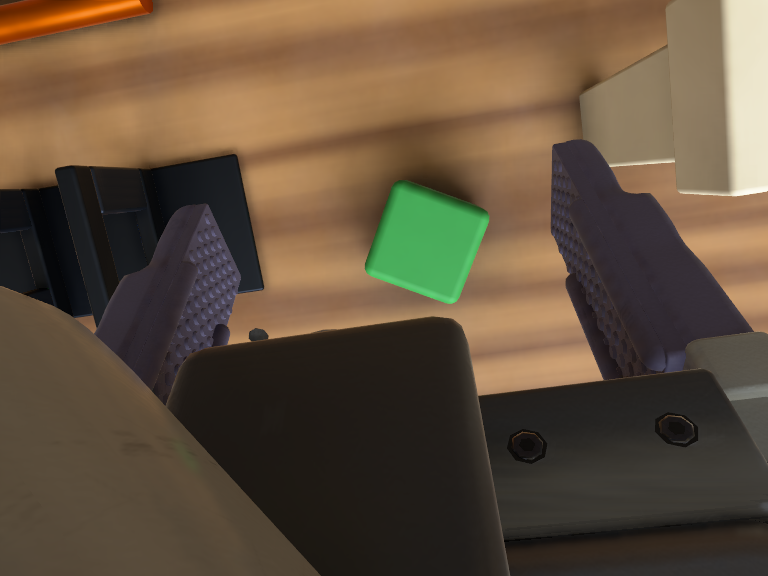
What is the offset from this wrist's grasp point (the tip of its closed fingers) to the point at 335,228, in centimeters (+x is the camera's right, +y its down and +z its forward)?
(-2.8, -1.4, 15.7)

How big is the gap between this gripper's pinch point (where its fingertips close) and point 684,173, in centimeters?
9.9

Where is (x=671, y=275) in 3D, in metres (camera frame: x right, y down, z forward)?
(0.052, -0.002, 0.098)

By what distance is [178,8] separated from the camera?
297mm

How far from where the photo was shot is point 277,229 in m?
0.317

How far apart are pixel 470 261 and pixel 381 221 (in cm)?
4.7

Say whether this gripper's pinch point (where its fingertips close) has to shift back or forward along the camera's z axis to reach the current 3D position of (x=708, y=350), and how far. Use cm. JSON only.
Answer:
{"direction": "back", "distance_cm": 7.4}

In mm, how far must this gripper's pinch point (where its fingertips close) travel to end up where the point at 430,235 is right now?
107

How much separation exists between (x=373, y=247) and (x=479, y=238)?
0.051 meters

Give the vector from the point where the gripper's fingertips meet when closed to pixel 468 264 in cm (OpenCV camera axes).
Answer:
(4.1, 0.9, 10.6)

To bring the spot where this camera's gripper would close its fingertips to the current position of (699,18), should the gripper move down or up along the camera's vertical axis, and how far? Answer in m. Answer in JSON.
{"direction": "up", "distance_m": 0.054}

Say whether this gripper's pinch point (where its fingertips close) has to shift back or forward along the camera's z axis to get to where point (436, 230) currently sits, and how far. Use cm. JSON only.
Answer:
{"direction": "forward", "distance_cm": 10.3}

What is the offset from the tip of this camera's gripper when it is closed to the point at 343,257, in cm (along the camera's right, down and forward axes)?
(-2.3, 0.3, 16.0)

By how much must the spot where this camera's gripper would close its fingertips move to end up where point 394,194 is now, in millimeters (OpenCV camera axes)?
(5, -24, 102)

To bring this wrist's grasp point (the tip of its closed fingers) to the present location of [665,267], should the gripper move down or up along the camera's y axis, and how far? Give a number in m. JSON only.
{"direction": "down", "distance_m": 0.017}

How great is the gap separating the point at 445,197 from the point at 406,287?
48mm

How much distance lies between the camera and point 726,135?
0.147 meters

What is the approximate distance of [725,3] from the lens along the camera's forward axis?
0.140 metres

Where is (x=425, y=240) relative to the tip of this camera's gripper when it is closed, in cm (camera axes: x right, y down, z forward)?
(2.0, -0.2, 10.5)

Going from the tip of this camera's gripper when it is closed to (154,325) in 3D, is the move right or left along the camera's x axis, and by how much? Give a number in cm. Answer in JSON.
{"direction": "left", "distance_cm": 4.9}
